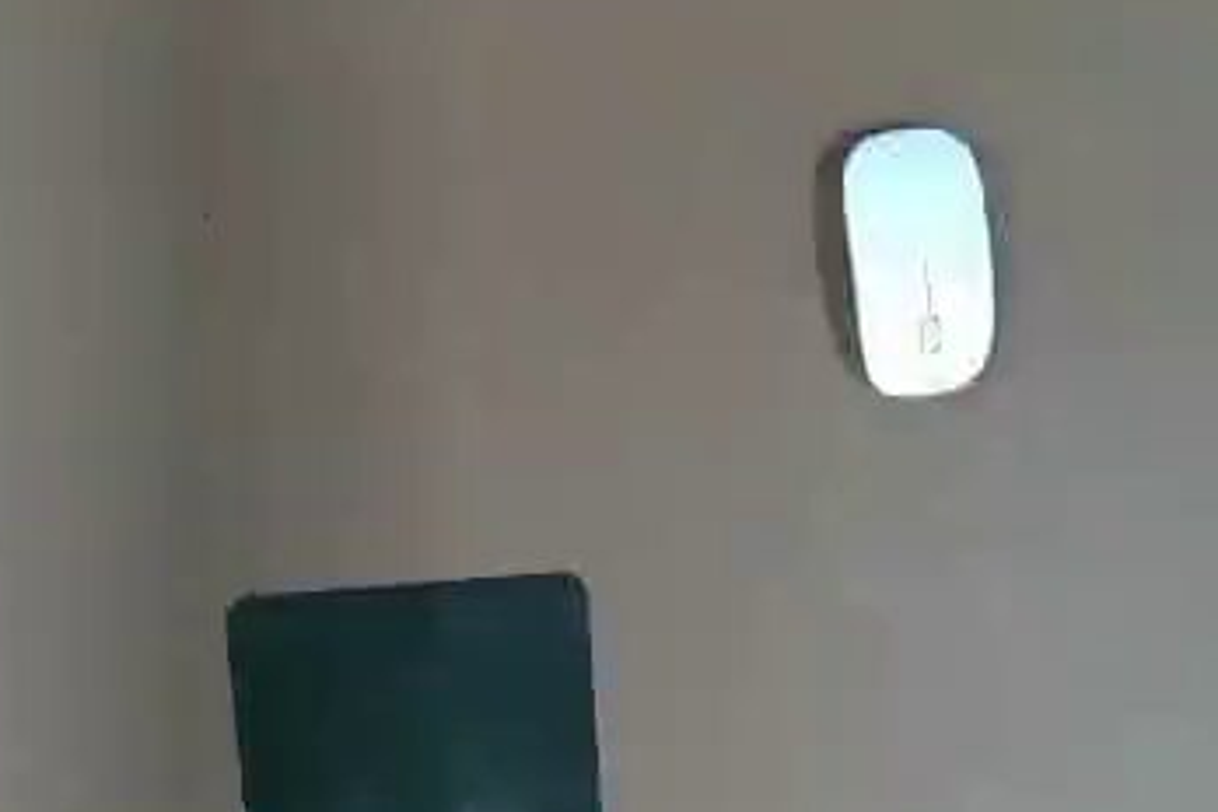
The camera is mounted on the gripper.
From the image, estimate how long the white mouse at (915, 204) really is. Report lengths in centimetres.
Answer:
11.4 cm
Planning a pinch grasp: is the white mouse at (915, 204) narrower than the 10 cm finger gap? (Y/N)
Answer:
Y
